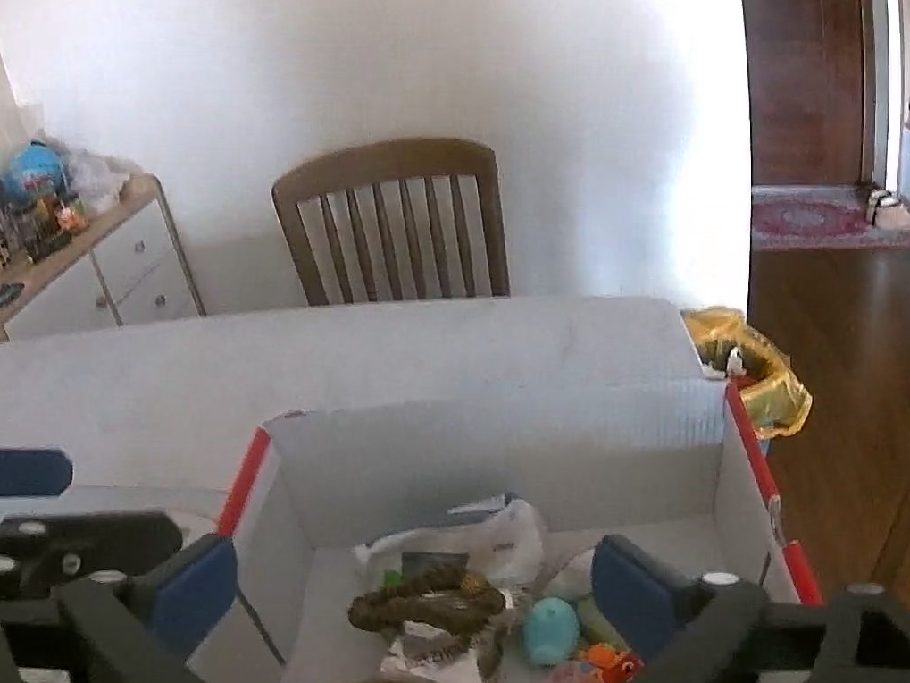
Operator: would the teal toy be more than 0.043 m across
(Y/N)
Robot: N
